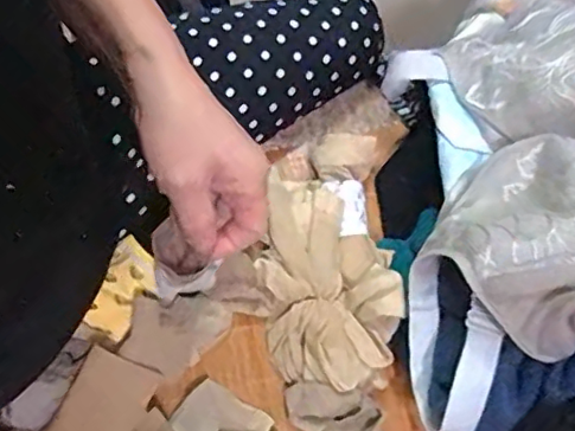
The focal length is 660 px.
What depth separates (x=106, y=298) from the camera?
54.6 cm

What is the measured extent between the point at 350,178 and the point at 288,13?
6.35 inches

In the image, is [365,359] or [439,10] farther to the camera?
[439,10]

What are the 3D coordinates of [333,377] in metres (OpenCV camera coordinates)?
(0.038, 0.137, 0.566)

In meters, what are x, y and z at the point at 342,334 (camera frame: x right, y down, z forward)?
(0.045, 0.102, 0.569)

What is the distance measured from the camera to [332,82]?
0.631m

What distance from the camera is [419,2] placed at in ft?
4.459

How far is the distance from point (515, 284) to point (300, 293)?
0.182 meters

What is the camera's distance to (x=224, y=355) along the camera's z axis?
0.593 m

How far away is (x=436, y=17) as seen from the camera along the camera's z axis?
135.0 centimetres

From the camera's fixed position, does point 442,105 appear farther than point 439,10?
No

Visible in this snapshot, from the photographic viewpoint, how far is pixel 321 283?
0.583 metres

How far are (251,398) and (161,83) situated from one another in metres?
0.323

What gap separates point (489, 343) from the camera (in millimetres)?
499

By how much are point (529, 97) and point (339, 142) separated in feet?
0.544

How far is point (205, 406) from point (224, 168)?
0.271m

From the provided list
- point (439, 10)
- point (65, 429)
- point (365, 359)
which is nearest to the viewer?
point (65, 429)

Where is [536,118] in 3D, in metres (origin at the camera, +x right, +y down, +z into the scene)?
(0.196, -0.077, 0.552)

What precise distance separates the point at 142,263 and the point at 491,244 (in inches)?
10.90

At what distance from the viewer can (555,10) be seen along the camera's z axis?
0.595 meters

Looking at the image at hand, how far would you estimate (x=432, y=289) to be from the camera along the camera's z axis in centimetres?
55.9

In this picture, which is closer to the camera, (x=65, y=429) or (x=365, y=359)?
(x=65, y=429)

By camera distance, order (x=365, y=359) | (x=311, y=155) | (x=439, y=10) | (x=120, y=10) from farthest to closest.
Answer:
(x=439, y=10) > (x=311, y=155) > (x=365, y=359) > (x=120, y=10)
